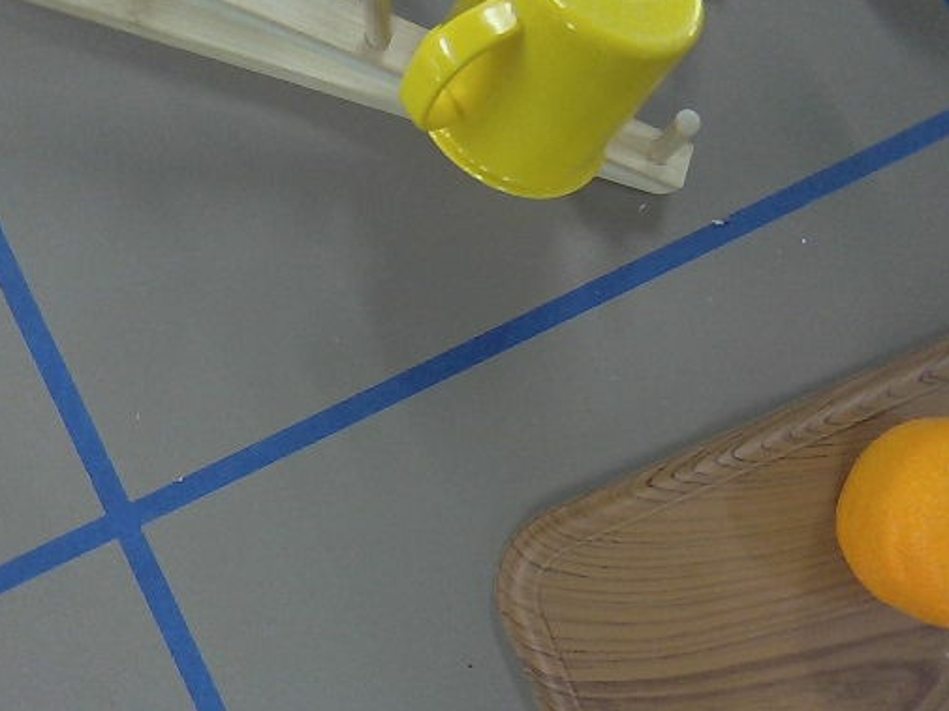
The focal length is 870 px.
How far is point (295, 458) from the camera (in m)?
0.343
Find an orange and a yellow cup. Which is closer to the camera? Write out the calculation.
Orange: pixel (940, 503), depth: about 28.7 cm
Yellow cup: pixel (577, 12), depth: about 23.9 cm
Depths: 23.9 < 28.7
Answer: yellow cup
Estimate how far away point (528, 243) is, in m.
0.352
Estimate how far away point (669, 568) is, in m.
0.333
